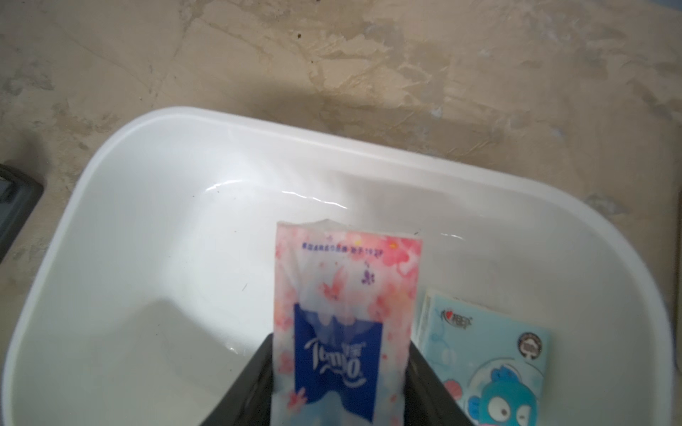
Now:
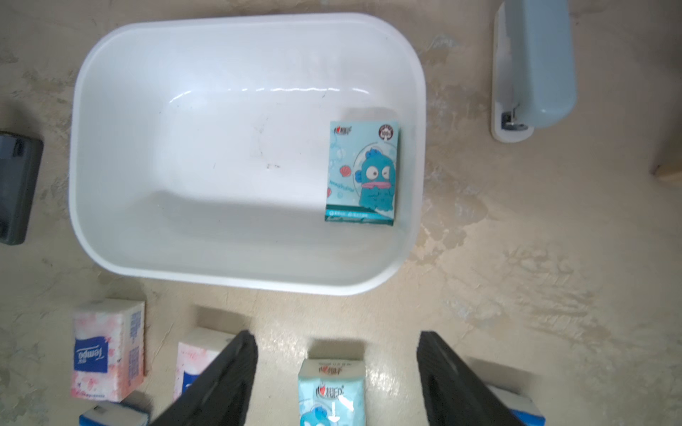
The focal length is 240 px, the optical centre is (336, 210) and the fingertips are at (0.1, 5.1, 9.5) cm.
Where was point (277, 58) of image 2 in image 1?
[377, 187]
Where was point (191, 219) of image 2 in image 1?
[192, 355]
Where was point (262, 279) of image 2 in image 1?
out of view
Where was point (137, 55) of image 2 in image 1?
[187, 138]
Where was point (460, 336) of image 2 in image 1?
out of view
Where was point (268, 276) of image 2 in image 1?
out of view
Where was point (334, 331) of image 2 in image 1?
out of view
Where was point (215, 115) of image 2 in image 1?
[263, 219]
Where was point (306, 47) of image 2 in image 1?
[434, 193]
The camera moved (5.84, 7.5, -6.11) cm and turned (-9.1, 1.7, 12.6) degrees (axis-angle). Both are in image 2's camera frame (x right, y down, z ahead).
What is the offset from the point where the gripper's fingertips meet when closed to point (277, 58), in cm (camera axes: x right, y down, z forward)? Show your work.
Match in image 1: (377, 187)
Lens distortion: small
With the camera's turn undone = (377, 187) rotated by (9.1, -1.7, -12.6) degrees = (361, 140)
Parallax in x = 361 - 277 = 84 px
Pixels from centre = 361 - 336 = 25 px
Depth = (focal length × move right - pixels from centre × move ahead) / parallax = (240 × 5.84 - 25 × (-6.11)) / 84 = (1401.6 - (-152.75)) / 84 = 1554.35 / 84 = 18.5 cm
Right of the camera ≈ -4.6 cm
Down from the camera ≈ -11.0 cm
From the fingertips = (right, down, depth) - fingertips = (-4.6, -11.0, 18.5) - (0.1, 5.1, 9.5) = (-4.7, -16.1, 9.0) cm
If I closed now, would that point be between the fingertips? no
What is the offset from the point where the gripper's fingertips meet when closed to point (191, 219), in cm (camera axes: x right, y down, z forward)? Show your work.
Match in image 1: (192, 355)
Lens distortion: small
With the camera's turn undone = (192, 355) rotated by (9.1, -1.7, -12.6) degrees = (224, 335)
Parallax in y = 335 - 219 = 116 px
Pixels from centre = 335 - 210 = 125 px
Depth = (focal length × move down - pixels from centre × move ahead) / parallax = (240 × 7.5 - 125 × (-6.11)) / 116 = (1800 - (-763.75)) / 116 = 2563.75 / 116 = 22.1 cm
Right of the camera = (x - centre x) × depth / focal length = (191 - 336) × 22.1 / 240 = -13.4 cm
Down from the camera = (y - centre y) × depth / focal length = (219 - 210) × 22.1 / 240 = 0.8 cm
From the fingertips = (right, down, depth) - fingertips = (-13.4, 0.8, 22.1) - (0.1, 5.1, 9.5) = (-13.5, -4.3, 12.6) cm
If I closed now, would that point be between the fingertips? no
